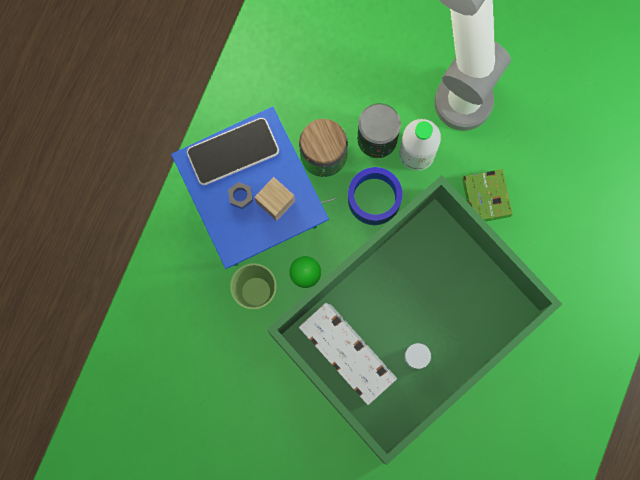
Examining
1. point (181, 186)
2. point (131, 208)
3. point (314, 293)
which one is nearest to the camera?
point (314, 293)

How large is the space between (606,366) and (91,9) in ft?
5.04

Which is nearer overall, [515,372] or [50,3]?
[515,372]

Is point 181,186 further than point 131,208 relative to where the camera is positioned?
No

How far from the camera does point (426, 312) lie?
201.7 centimetres

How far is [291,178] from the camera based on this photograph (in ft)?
6.37

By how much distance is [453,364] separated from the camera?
2001mm

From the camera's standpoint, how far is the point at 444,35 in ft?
6.92

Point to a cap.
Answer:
(417, 356)

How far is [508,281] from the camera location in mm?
2026

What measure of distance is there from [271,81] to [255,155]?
21.7 cm

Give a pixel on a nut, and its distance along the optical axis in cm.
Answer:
(235, 190), 192.8 cm

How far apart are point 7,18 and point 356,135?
1136mm

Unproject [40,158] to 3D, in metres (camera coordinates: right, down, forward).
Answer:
(-0.670, -0.195, 2.705)

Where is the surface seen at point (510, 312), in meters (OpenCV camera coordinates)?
(0.340, 0.129, 2.016)

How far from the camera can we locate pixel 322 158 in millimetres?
1967

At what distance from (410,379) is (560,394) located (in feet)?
0.87

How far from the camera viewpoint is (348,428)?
198.6 centimetres

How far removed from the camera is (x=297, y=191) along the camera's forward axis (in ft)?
6.36
